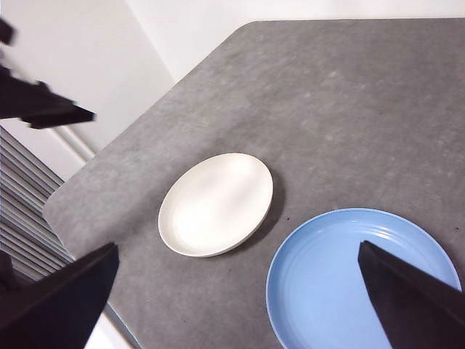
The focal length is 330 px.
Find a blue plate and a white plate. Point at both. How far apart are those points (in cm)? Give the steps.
Blue plate: at (320, 309), depth ≈ 37.2 cm
White plate: at (215, 206), depth ≈ 53.6 cm
Difference across the image ≈ 16.4 cm
Depth difference = 53.6 - 37.2 = 16.4 cm
Straight-line distance = sqrt(difference across the image^2 + depth difference^2) = sqrt(16.4^2 + 16.4^2) = 23.2 cm
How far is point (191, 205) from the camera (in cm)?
55.9
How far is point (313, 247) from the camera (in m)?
0.417
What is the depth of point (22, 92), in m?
0.291
